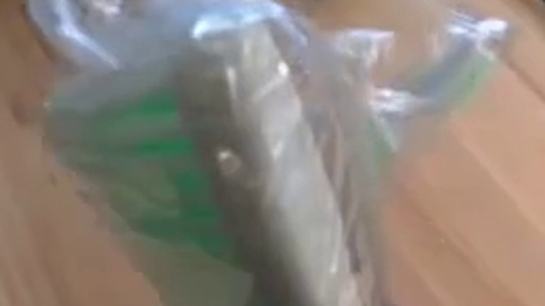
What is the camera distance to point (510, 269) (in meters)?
0.391

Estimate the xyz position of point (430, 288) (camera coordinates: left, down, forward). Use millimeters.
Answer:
(-90, 76, 375)

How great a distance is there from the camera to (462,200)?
16.77 inches

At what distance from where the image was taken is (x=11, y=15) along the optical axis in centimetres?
49.8

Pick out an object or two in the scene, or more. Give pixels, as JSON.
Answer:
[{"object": "wrapped toothbrush", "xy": [277, 258]}]

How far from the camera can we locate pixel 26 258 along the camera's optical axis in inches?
14.10

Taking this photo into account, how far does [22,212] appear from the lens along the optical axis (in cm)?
37.8

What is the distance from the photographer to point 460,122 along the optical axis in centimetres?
47.7

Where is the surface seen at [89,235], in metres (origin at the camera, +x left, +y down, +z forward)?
(0.101, 0.046, 0.373)

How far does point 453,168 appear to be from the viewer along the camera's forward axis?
1.458 feet

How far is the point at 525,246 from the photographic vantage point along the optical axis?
404mm

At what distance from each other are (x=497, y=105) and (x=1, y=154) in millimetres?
339
